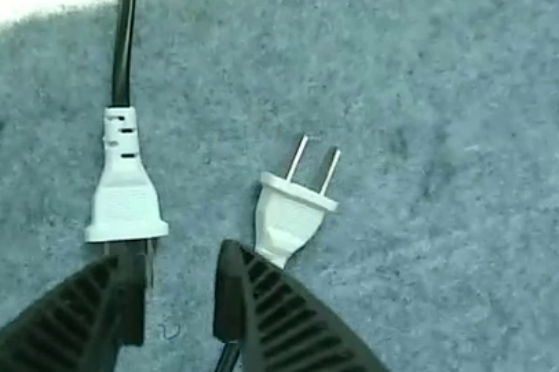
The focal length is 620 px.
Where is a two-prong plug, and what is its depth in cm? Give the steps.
Pixel: (291, 210)
Edges: (265, 172), (321, 221)
Span in the image = √((321 - 265)² + (221 - 172)²) = 74 px
Real span ≈ 2.5 cm
Depth = focal length × real span / span in the image = 620 × 2.5 / 74 = 20.9 cm
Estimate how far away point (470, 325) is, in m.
0.217
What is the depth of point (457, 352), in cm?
21.6
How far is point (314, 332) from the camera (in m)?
0.101
